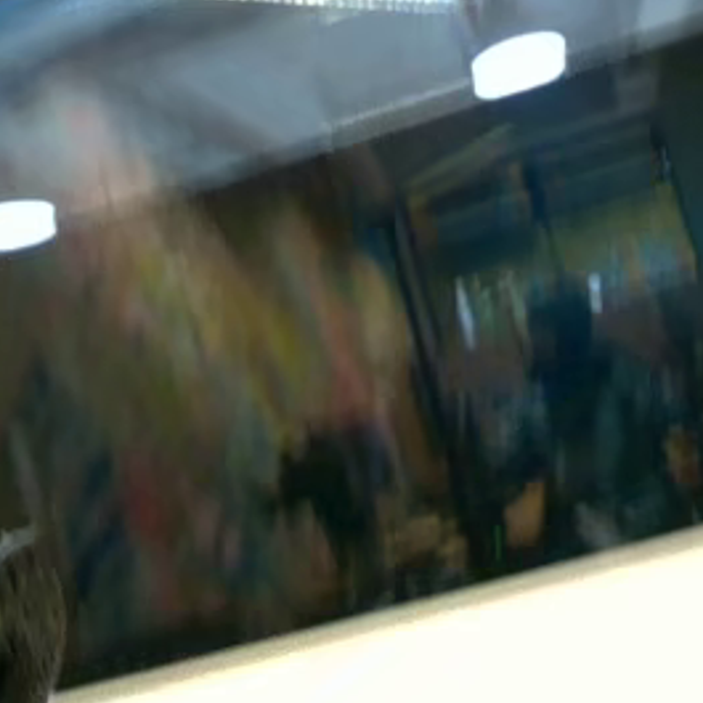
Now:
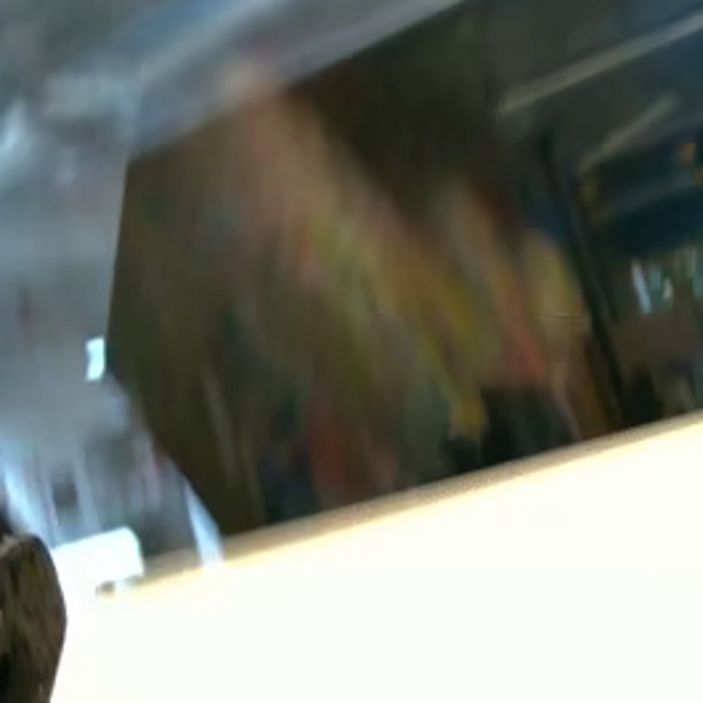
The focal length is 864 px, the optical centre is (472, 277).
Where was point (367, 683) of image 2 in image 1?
out of view
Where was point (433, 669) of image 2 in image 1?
out of view
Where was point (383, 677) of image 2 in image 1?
out of view
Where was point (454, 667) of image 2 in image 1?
out of view
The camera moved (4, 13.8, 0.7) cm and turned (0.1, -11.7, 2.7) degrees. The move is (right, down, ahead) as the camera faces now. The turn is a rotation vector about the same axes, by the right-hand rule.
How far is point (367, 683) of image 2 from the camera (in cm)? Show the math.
In image 1: out of view, so can't triangulate
Depth by eye ≈ 73.1 cm
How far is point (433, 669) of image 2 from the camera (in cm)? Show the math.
In image 1: out of view, so can't triangulate
Depth by eye ≈ 71.1 cm
